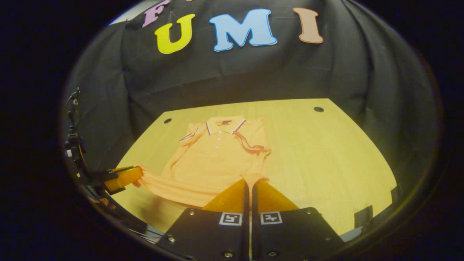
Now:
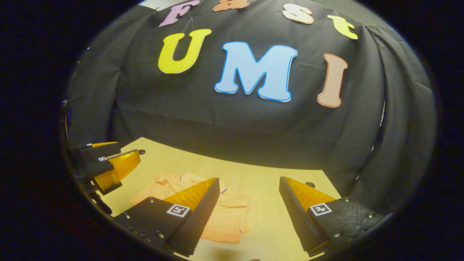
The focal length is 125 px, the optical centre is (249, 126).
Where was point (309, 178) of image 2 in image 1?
[317, 104]
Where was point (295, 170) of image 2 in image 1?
[302, 99]
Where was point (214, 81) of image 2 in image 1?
[212, 45]
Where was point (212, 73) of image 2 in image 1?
[208, 41]
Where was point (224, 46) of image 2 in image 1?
[211, 21]
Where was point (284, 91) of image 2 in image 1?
[270, 37]
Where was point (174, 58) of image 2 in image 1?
[172, 41]
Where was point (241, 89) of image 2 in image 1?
[235, 44]
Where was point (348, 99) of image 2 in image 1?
[329, 37]
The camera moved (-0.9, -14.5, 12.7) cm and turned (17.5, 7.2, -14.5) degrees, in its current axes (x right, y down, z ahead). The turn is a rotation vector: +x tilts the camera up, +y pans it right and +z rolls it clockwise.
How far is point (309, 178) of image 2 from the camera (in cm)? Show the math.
In image 1: (317, 104)
Lens distortion: too large to triangulate
Estimated depth ≈ 50.8 cm
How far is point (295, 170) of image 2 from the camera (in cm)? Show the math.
In image 1: (302, 99)
Lens distortion: too large to triangulate
Estimated depth ≈ 57.8 cm
